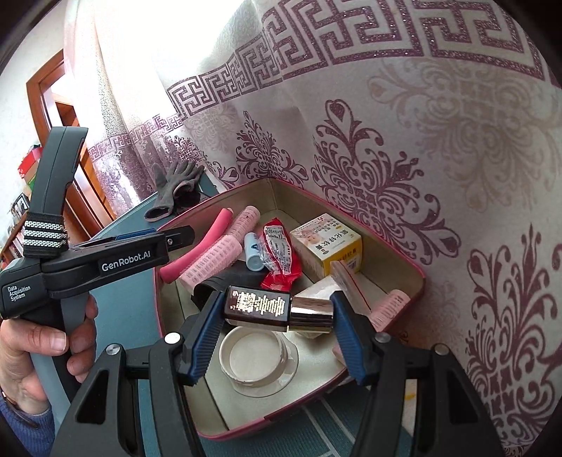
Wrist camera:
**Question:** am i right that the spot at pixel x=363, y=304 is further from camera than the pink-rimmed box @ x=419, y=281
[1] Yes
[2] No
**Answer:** [1] Yes

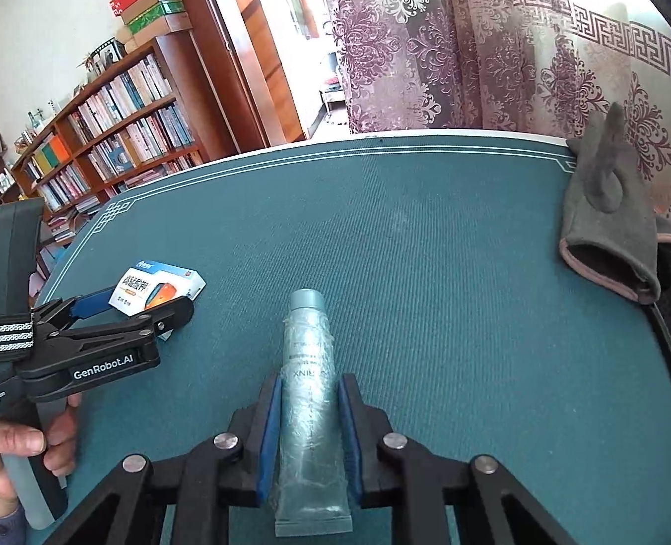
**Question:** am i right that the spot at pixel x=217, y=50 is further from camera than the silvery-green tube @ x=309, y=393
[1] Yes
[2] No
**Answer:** [1] Yes

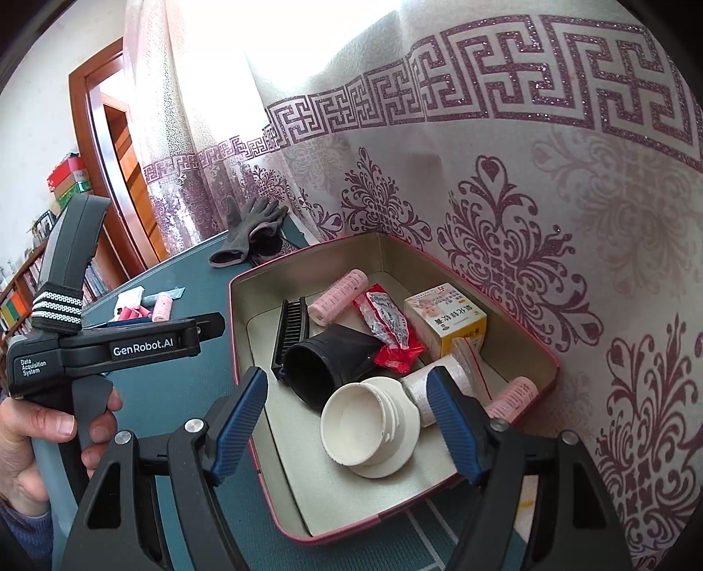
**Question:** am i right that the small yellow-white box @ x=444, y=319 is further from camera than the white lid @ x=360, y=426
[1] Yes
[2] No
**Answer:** [1] Yes

